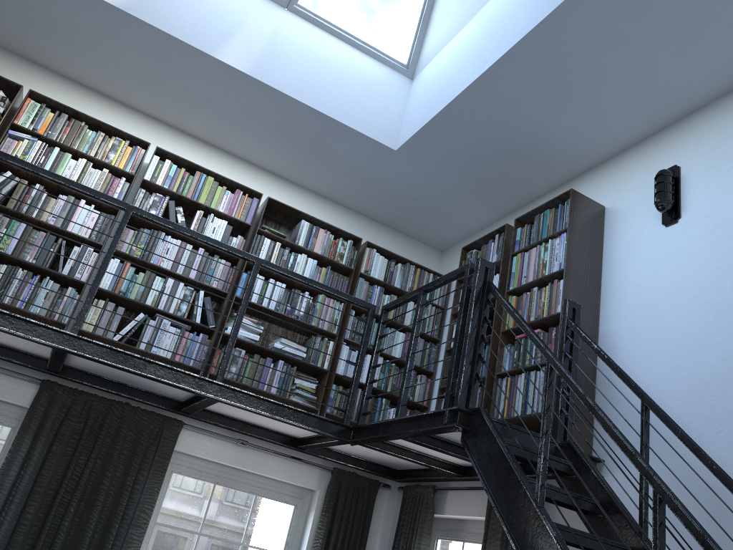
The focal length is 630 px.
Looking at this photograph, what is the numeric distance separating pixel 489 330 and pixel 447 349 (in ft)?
1.23

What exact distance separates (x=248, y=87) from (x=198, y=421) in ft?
7.78

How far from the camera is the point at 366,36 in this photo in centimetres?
486

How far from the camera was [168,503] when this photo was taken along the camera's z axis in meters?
4.34

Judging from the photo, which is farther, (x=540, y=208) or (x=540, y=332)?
(x=540, y=208)

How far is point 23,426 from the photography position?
391 centimetres

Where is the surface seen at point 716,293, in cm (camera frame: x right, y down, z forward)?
(173, 22, 313)

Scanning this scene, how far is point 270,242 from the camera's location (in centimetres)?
489

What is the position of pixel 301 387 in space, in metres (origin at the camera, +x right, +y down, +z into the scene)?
(-0.48, 1.00, 4.61)

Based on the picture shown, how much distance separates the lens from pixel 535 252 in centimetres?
415

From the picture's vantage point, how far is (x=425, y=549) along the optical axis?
428 centimetres

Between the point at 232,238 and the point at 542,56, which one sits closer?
the point at 542,56

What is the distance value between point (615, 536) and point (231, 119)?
370cm

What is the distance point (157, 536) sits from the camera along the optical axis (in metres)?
4.25

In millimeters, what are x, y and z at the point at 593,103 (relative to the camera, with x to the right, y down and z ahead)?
(1388, -892, 3874)

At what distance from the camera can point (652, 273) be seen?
355 cm

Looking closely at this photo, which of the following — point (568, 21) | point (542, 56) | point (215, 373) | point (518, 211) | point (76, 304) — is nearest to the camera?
point (568, 21)

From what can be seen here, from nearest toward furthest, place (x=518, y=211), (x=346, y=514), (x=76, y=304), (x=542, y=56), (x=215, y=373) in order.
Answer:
(x=542, y=56) → (x=76, y=304) → (x=215, y=373) → (x=346, y=514) → (x=518, y=211)

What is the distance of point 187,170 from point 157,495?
233 cm

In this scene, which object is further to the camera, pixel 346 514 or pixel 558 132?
pixel 346 514

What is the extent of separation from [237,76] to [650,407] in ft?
10.7

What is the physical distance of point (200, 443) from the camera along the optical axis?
14.5 feet

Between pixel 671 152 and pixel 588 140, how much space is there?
544 millimetres
